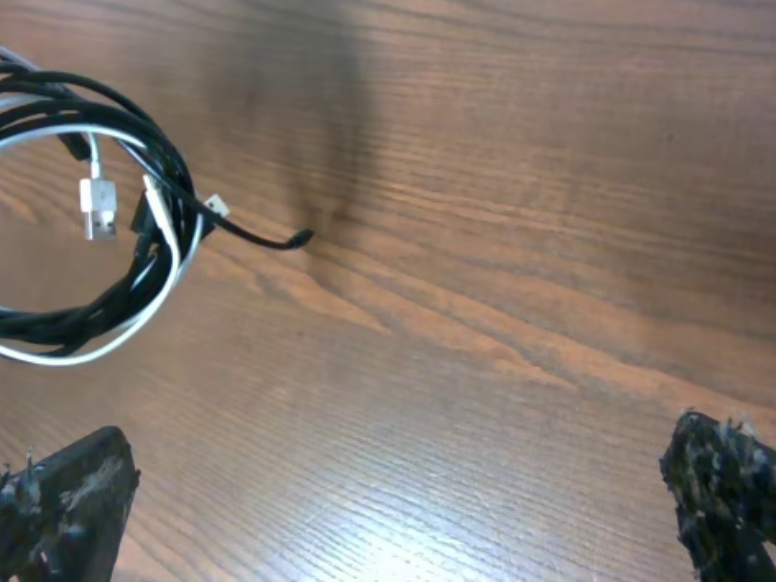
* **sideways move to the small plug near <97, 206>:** left by 12.0 cm
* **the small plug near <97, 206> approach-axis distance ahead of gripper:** 14.0 cm
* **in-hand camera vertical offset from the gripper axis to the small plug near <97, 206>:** up by 0.9 cm
